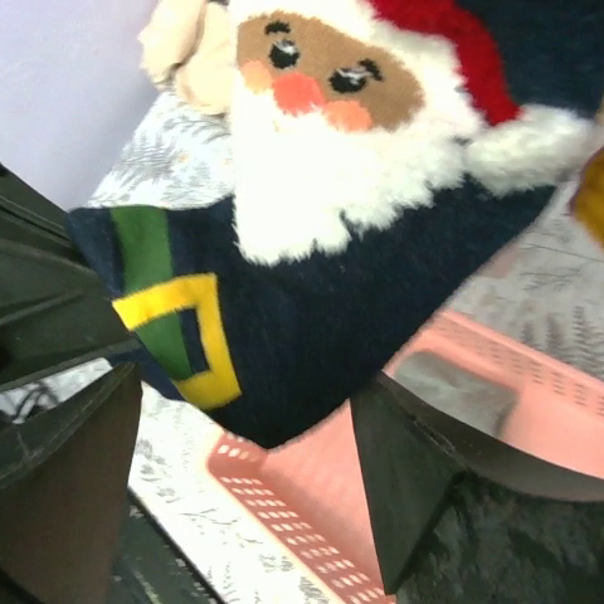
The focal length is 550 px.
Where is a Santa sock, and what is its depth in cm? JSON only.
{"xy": [339, 290], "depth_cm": 11.6}
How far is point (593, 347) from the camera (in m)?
0.40
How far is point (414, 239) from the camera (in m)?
0.11
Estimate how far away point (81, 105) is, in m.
0.78
